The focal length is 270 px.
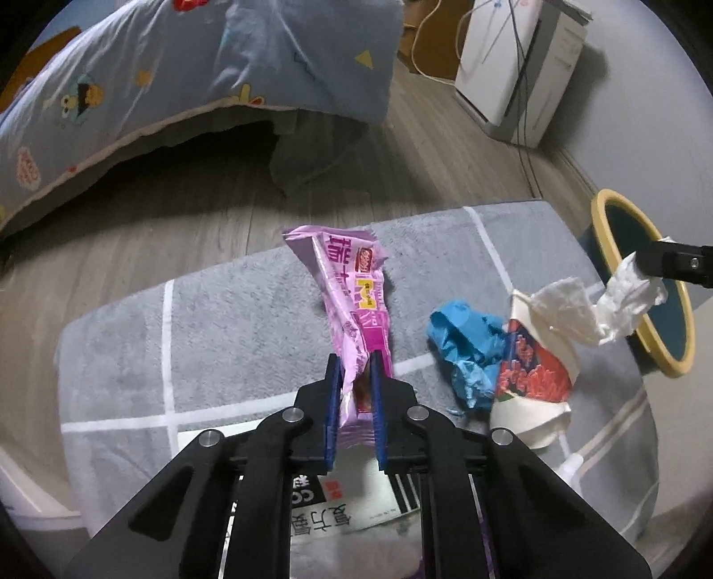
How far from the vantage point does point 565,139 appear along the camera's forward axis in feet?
2.10

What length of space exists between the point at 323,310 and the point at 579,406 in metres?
0.20

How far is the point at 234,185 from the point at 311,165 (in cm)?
18.0

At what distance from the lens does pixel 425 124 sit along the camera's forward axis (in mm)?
721

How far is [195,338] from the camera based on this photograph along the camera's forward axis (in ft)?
0.50

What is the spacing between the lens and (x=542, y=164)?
708 mm

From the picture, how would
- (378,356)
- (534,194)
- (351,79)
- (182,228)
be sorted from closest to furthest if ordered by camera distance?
1. (378,356)
2. (351,79)
3. (182,228)
4. (534,194)

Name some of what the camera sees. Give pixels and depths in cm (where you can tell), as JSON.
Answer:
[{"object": "blue crumpled wrapper", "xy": [468, 343], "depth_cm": 12.6}, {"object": "red-and-white bag", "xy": [530, 379], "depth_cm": 12.4}, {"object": "tissue", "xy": [597, 310]}, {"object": "pink snack wrapper", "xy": [350, 294], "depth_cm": 14.6}, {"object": "white box", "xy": [357, 508], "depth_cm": 10.3}, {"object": "grey rug", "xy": [250, 321], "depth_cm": 16.1}]

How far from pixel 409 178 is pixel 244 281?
515mm

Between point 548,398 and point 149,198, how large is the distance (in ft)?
2.64

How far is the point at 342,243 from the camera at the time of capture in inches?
5.82

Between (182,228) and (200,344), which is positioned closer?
(200,344)

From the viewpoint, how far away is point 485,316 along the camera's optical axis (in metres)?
0.14

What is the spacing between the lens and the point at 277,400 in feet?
0.47

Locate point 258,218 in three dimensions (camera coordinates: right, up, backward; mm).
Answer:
(-190, 147, -493)

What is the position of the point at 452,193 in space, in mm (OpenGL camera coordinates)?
(215, 228, -564)

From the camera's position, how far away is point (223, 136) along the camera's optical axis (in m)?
0.63
